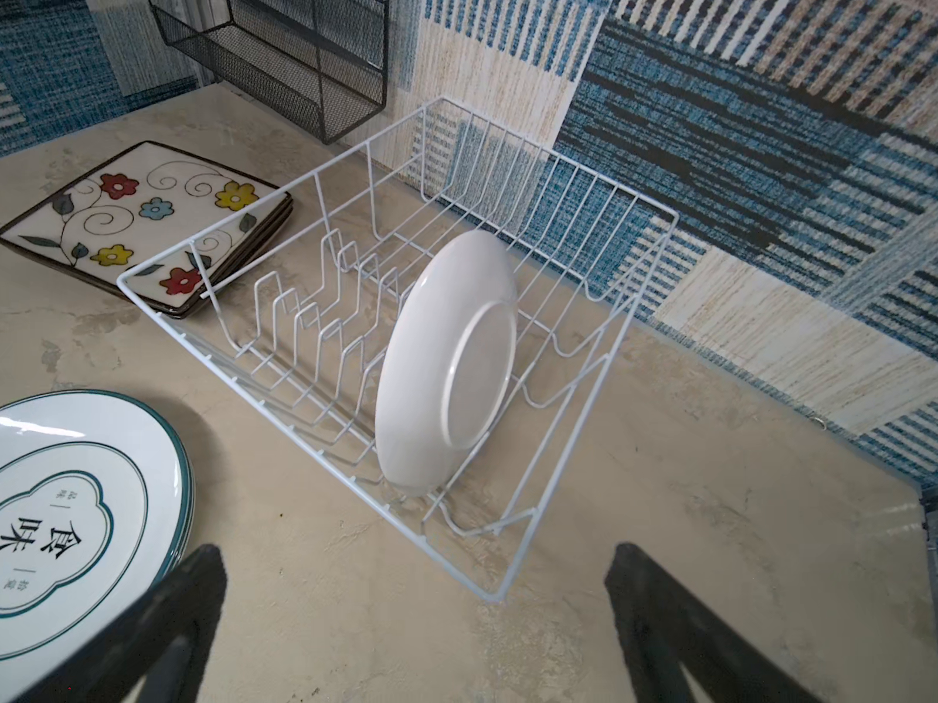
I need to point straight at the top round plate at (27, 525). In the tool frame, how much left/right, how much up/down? 29.3 cm left, 15.4 cm down
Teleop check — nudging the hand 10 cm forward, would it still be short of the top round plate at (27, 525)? yes
